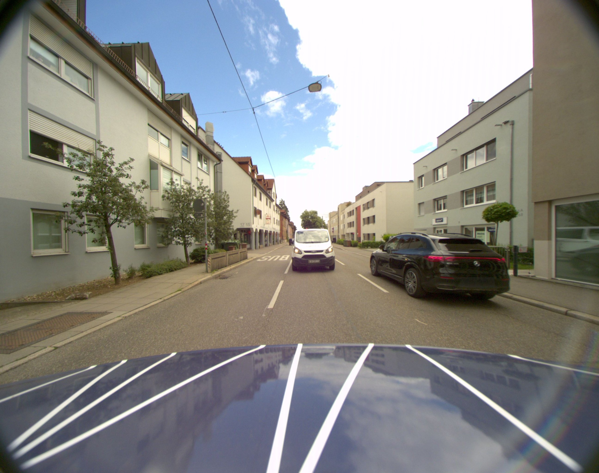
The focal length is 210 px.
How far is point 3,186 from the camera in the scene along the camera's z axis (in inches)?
216

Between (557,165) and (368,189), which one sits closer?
(557,165)

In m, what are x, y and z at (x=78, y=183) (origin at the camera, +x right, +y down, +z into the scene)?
(-6.84, -1.70, 6.48)

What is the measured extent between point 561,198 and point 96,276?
51.9ft

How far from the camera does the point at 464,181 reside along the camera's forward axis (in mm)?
15763

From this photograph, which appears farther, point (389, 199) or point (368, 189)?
point (368, 189)

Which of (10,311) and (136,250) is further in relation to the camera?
(136,250)

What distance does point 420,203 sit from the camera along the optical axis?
22031 mm

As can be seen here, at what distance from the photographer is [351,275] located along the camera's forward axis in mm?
9096

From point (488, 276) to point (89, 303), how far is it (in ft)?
31.1

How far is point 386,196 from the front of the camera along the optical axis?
30380 millimetres

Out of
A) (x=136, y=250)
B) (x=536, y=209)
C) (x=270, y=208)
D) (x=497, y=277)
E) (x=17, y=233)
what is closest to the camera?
(x=497, y=277)

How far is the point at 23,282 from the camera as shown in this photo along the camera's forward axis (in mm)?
5886

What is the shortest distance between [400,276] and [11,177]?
10949 mm

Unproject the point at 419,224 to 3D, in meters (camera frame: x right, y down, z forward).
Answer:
(12.40, -1.47, 21.96)

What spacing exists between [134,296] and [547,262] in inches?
512

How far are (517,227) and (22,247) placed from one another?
68.6 feet

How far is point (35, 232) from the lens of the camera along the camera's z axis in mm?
6483

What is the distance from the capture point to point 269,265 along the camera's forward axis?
42.9ft

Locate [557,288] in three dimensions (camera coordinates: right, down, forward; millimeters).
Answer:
(7374, 1429, 6049)

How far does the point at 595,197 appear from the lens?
18.3ft

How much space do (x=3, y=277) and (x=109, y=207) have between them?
9.59 ft

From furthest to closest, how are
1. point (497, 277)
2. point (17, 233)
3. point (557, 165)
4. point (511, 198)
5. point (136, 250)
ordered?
point (511, 198), point (136, 250), point (557, 165), point (17, 233), point (497, 277)
